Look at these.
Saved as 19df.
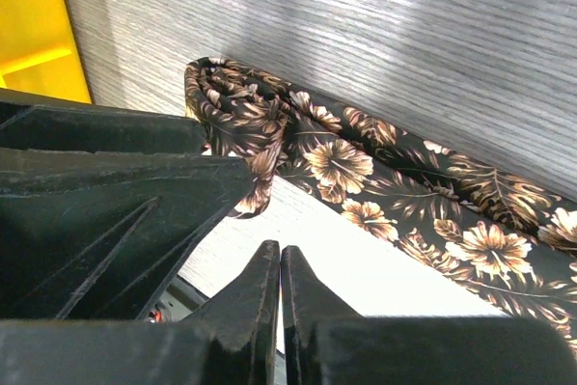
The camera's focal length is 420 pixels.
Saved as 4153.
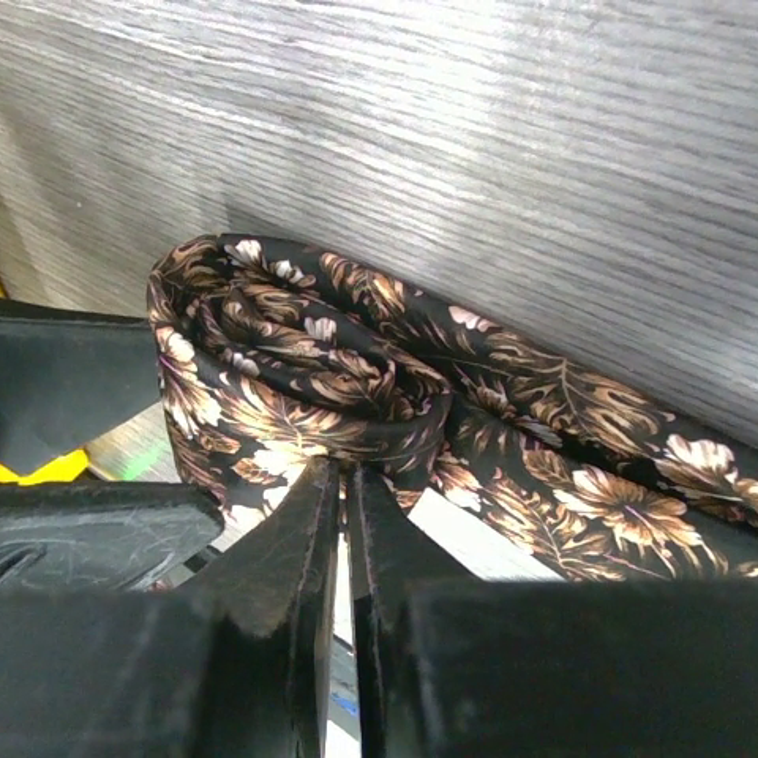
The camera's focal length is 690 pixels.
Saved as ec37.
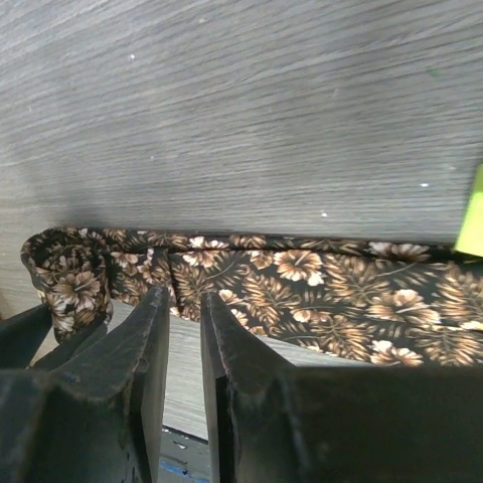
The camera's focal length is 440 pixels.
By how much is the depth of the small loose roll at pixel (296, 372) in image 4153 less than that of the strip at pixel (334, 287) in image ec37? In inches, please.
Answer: 3.1
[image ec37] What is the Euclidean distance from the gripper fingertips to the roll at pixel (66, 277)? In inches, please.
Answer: 6.1
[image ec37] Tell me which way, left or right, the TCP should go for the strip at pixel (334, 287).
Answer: right
